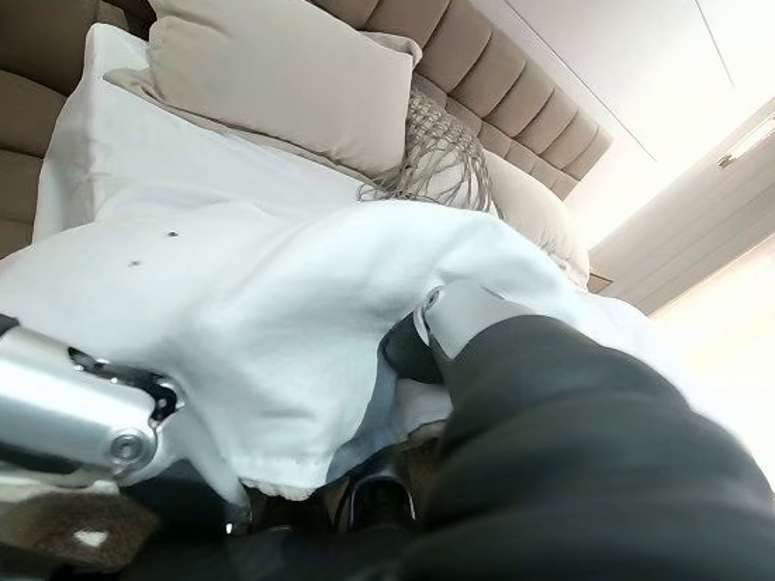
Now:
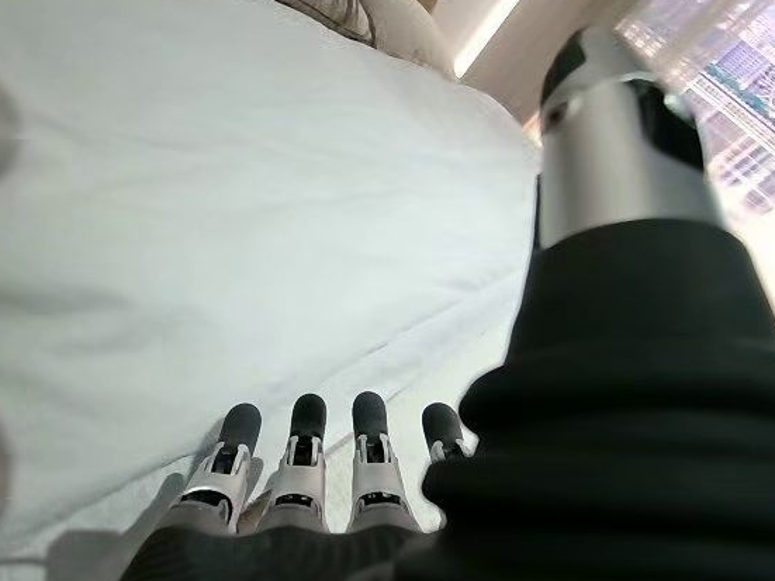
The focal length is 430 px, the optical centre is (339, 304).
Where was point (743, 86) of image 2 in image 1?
out of view
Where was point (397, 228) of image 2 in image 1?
out of view
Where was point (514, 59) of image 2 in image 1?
[653, 243]
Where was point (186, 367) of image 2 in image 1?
out of view
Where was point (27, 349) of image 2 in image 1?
out of view
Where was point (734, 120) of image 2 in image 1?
out of view
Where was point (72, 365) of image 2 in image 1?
out of view
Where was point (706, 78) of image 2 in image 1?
out of view
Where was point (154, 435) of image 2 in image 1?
out of view
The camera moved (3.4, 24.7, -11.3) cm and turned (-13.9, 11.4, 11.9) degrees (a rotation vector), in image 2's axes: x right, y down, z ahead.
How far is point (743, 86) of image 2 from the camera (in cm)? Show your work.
In image 1: out of view, so can't triangulate
Estimated depth ≈ 216.4 cm
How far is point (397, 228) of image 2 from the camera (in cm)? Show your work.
In image 1: out of view, so can't triangulate
Estimated depth ≈ 46.0 cm
